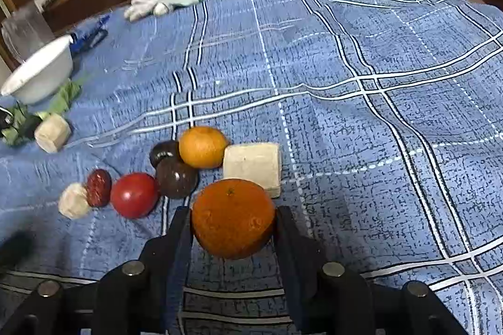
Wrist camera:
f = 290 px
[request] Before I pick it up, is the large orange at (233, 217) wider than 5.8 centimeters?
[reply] No.
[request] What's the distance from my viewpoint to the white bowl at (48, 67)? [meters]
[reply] About 0.347 meters from the camera.
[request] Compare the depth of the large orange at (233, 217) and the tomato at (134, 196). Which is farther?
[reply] The tomato is the more distant one.
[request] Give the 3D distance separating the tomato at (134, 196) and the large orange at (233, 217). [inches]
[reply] 3.5 inches or so.
